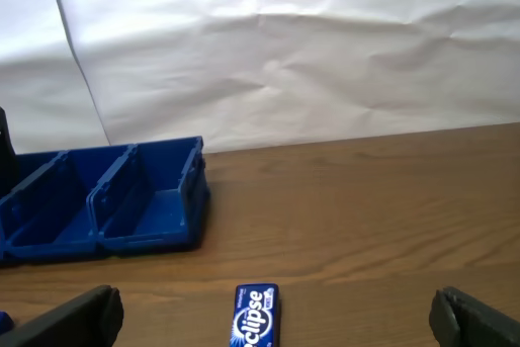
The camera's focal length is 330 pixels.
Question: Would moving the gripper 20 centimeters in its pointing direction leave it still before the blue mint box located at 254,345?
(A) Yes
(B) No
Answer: (B)

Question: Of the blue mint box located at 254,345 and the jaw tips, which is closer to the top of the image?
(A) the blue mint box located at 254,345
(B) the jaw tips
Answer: (B)

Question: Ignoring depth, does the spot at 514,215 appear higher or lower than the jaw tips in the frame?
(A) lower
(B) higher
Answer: (B)

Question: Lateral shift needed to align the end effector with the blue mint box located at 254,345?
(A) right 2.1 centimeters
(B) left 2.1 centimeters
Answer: (B)

